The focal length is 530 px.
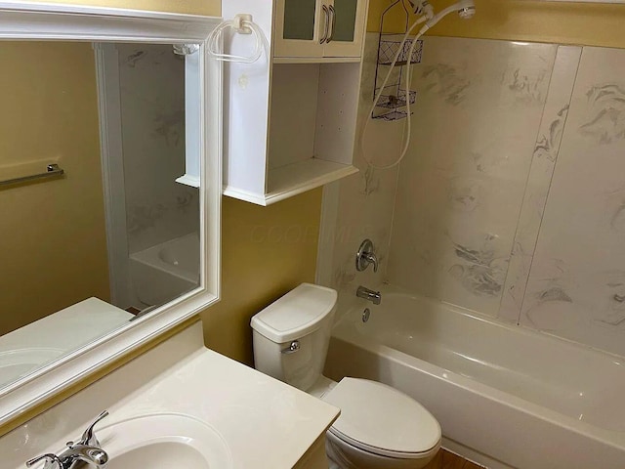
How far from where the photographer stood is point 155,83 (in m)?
1.25

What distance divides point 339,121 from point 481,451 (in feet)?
4.64

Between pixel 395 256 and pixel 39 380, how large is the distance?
2025mm

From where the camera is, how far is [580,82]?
7.06ft

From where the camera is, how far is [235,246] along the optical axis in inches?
63.4

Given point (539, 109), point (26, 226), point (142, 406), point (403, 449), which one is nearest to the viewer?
point (26, 226)

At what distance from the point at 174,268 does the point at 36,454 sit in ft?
1.71

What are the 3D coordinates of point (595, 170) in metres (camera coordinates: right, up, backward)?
(1.17, 0.27, -2.22)

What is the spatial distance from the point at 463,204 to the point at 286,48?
1.53 metres

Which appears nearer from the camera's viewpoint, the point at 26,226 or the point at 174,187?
the point at 26,226

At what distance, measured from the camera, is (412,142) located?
102 inches

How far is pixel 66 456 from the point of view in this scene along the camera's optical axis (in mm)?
1043

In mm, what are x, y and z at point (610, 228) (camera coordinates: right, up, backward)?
(1257, 27, -2254)

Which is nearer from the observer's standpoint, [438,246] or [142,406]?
[142,406]

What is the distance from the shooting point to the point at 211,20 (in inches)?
48.7

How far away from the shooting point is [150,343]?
4.45 feet

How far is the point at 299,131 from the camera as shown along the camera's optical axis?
1.71 metres

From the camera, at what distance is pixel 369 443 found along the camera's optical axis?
1.63 m

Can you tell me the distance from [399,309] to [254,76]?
1818 millimetres

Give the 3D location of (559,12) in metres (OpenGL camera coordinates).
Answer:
(0.98, 0.88, -2.12)

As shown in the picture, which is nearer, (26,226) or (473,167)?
(26,226)

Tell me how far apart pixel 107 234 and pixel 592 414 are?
84.9 inches

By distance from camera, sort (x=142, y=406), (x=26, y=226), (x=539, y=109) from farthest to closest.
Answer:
1. (x=539, y=109)
2. (x=142, y=406)
3. (x=26, y=226)
